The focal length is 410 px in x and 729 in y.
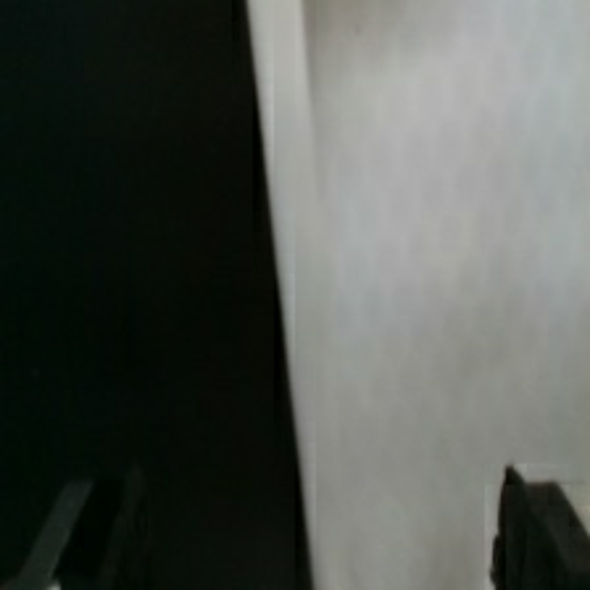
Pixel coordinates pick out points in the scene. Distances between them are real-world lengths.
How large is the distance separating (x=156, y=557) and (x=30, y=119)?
0.199 feet

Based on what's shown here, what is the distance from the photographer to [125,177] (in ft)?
0.276

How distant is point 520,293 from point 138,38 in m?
0.087

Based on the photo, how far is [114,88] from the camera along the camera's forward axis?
81 millimetres

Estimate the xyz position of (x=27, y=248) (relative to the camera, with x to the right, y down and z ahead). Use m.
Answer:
(-0.055, -0.005, 0.085)

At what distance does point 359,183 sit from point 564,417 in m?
0.062

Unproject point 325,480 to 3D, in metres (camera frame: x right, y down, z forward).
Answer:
(0.006, 0.026, 0.100)

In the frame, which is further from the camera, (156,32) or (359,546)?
(359,546)

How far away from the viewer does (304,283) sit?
9.1cm

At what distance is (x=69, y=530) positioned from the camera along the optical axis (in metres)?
0.070

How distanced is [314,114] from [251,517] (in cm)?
5.5

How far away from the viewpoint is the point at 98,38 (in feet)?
0.261

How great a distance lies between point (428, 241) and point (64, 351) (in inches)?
3.14

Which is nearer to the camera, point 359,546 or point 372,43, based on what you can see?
point 372,43

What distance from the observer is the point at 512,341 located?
9.7 centimetres

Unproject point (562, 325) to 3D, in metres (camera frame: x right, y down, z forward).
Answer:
(0.061, 0.005, 0.097)

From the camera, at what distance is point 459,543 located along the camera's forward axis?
0.348 feet

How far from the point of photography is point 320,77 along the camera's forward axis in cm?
8.3

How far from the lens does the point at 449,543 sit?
106mm

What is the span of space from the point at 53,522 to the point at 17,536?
1.42 inches
